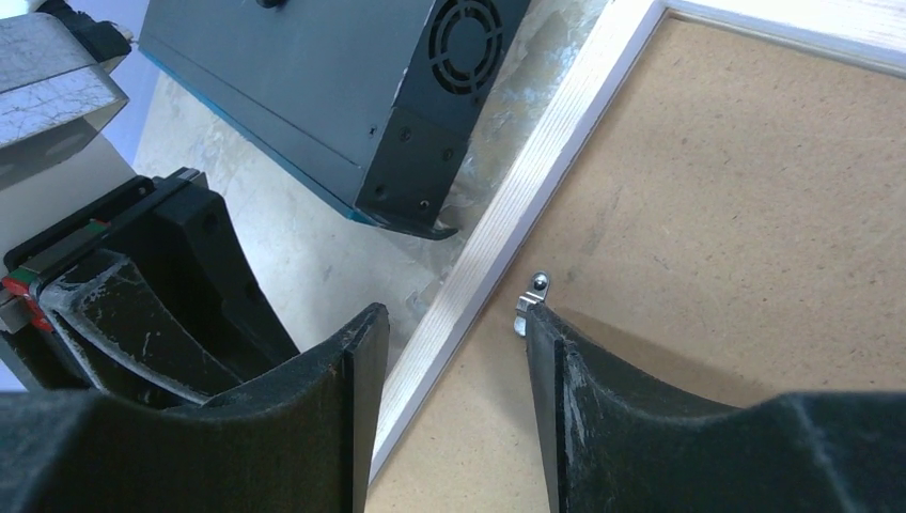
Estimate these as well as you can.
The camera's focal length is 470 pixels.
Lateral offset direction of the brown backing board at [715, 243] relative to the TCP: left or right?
right
